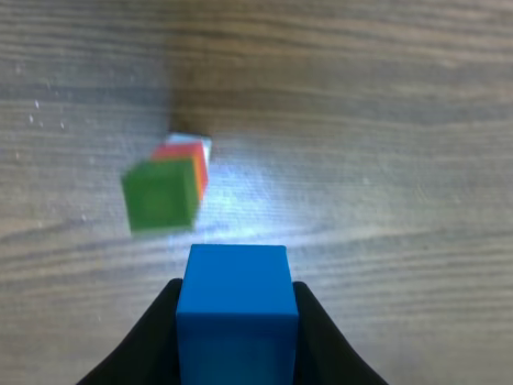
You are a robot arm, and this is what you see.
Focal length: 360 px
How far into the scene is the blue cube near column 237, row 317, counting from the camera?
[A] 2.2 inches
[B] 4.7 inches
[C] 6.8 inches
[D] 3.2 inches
D
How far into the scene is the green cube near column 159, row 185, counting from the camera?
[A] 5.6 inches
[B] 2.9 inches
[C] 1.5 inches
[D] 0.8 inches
A
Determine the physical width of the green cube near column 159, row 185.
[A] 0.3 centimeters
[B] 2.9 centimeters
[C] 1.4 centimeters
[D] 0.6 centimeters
B
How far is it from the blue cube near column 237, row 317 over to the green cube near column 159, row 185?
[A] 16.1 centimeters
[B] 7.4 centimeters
B
